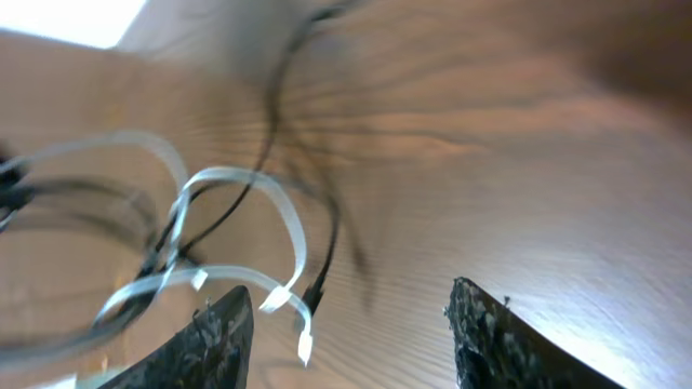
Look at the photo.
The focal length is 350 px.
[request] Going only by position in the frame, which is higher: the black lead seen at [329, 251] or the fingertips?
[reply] the black lead seen at [329, 251]
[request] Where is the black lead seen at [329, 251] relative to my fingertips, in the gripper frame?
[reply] left 1.2 cm, then down 9.7 cm, then forward 17.7 cm
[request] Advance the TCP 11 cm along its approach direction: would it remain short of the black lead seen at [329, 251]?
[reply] yes
